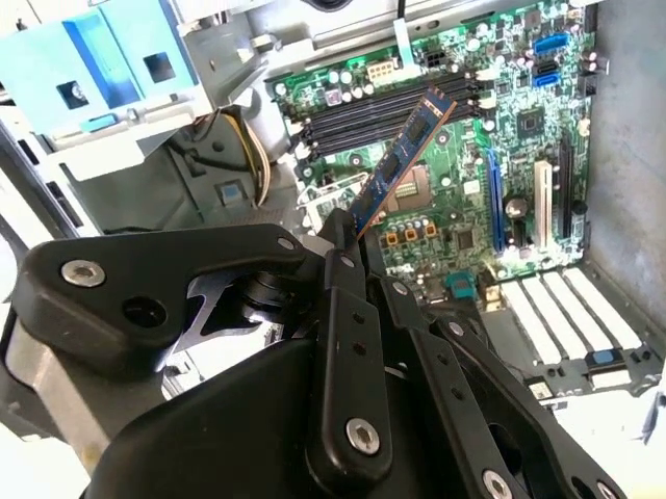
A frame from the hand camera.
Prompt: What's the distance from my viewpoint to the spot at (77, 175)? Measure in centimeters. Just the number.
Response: 21.3

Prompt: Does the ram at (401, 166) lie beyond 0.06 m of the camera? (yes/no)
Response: yes

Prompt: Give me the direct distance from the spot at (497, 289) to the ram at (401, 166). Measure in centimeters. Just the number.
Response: 30.1

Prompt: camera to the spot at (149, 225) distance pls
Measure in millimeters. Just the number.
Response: 287

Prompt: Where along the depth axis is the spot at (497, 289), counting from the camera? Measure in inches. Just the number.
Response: 15.8

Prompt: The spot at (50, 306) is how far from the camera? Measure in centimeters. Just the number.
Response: 6.3

